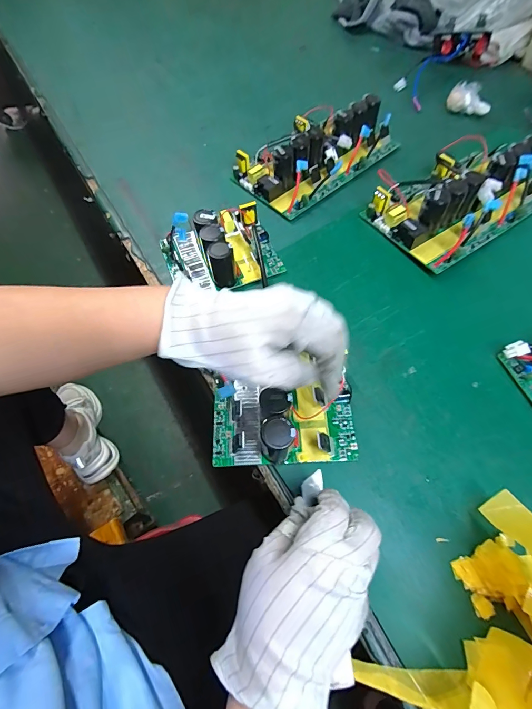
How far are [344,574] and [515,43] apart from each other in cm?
93.7

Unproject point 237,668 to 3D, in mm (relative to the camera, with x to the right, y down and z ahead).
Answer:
(-18, 194, 217)

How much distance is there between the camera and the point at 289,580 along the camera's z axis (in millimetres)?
221

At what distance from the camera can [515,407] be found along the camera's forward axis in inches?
13.88

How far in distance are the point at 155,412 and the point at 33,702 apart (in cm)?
96.5

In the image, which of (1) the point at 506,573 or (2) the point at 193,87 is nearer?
(1) the point at 506,573

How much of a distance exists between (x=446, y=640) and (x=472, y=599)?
0.039 metres

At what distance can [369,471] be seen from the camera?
0.328 m

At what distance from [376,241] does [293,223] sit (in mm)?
117

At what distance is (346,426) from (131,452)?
910 millimetres

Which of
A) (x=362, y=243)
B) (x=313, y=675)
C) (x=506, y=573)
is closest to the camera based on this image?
(x=313, y=675)

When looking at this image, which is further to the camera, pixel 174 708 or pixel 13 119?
pixel 13 119

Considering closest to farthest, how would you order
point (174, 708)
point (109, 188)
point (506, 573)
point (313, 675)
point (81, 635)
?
point (313, 675)
point (506, 573)
point (81, 635)
point (174, 708)
point (109, 188)

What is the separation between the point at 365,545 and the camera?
235mm

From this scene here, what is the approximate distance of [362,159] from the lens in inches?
21.28

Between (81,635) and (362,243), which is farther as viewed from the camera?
(362,243)

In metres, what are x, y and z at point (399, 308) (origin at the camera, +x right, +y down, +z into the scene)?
(0.159, -0.055, 0.418)

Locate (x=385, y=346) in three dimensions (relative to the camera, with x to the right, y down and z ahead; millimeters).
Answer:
(134, -9, 394)

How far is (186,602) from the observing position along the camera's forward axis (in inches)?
17.21

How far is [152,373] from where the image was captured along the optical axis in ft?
3.970

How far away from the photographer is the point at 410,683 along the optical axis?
10.09 inches

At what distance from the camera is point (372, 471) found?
1.078 ft

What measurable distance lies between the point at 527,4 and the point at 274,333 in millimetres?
893
